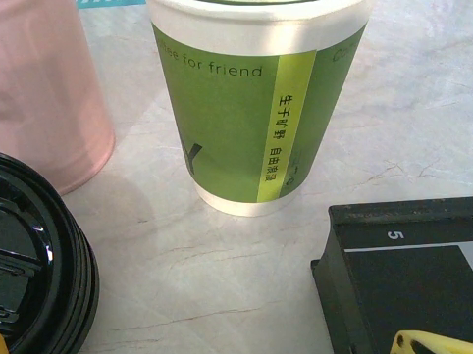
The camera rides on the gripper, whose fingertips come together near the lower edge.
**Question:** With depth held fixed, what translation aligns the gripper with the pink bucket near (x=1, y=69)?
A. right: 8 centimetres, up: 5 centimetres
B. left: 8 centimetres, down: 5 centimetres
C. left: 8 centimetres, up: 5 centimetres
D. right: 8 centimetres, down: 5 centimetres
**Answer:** C

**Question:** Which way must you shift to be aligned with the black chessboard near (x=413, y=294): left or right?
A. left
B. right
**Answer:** B

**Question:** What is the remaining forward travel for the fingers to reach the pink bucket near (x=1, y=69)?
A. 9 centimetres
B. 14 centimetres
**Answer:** A

